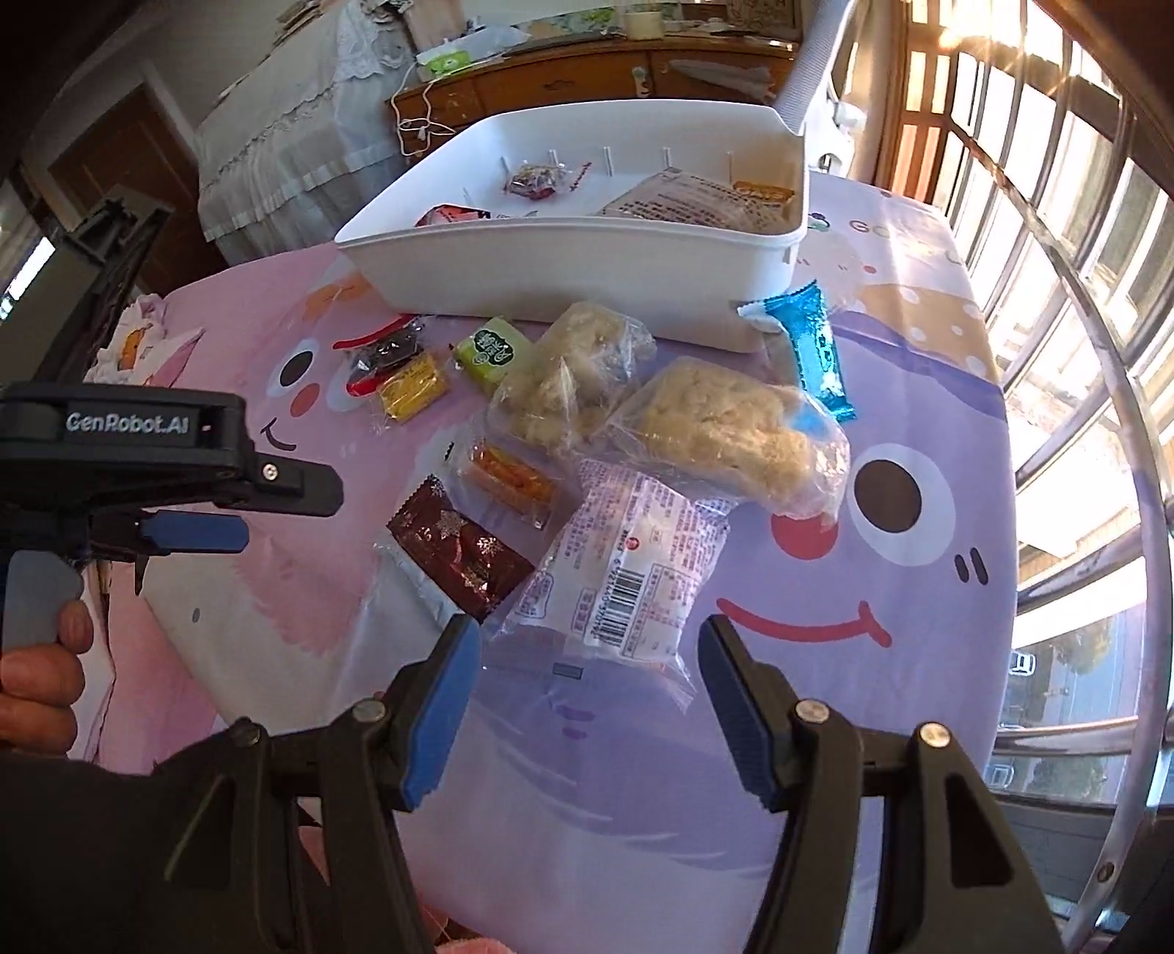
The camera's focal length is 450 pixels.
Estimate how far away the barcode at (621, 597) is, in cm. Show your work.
Real size: about 2.7 cm
Edge pixels: (606, 642), (630, 572)
Apparent size = sqrt((630 - 606)^2 + (642 - 572)^2) = 74 px
Distance from the camera = focal length * real size / apparent size = 450 * 2.7 / 74 = 16.4 cm
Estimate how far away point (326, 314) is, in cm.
36.1
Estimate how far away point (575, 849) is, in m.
0.151
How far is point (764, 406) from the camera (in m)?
0.181
